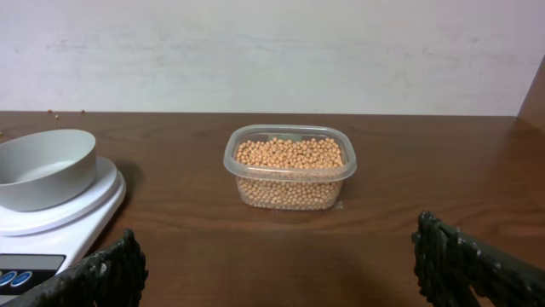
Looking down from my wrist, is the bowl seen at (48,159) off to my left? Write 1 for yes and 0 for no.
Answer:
1
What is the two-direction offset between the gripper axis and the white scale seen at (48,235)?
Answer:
The sideways and vertical offset from the gripper's axis to the white scale seen at (48,235) is 9.2 inches left and 5.0 inches down.
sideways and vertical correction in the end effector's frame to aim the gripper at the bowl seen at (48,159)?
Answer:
In gripper coordinates, pointing the fingers straight at the bowl seen at (48,159) calls for a shift of 11.5 inches left and 3.4 inches down.
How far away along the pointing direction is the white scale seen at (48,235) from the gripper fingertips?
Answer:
Along where the gripper points, the separation between its tips and the white scale seen at (48,235) is 5.9 inches.
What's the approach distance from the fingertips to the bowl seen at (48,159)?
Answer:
To be level with the bowl seen at (48,159), the gripper must still advance 9.8 inches.
